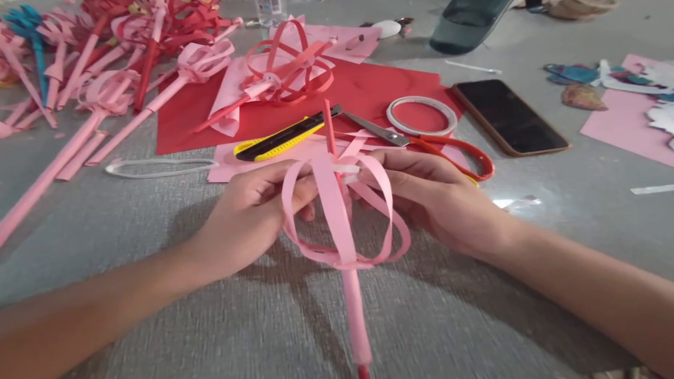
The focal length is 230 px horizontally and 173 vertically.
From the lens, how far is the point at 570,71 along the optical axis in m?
0.396

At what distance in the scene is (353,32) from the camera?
1.282 feet

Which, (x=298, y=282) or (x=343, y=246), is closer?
(x=343, y=246)

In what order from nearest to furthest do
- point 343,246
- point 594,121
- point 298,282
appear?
1. point 343,246
2. point 298,282
3. point 594,121

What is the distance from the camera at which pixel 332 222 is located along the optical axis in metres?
0.150

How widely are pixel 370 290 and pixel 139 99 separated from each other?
42.0cm

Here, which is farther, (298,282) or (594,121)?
(594,121)

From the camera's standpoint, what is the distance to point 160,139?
268mm

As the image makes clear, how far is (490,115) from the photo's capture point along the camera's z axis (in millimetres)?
444

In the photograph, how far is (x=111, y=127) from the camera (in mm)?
267

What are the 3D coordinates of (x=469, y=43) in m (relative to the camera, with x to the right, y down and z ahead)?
(0.219, -0.323, 0.386)

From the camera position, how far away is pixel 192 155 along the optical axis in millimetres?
262

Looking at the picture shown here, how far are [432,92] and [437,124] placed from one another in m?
0.081

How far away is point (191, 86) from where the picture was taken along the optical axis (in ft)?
1.014

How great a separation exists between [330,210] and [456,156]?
22.0 cm

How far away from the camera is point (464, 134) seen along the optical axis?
31.9 centimetres

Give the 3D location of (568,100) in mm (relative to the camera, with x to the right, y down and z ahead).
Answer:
(330, -172, 368)

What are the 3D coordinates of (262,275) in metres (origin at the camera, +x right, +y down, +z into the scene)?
(-0.070, 0.102, 0.219)

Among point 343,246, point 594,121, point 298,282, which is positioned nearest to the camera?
point 343,246

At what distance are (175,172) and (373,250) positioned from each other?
0.245 m

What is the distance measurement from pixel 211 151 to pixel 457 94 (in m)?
0.361

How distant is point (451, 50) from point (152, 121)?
0.513 meters
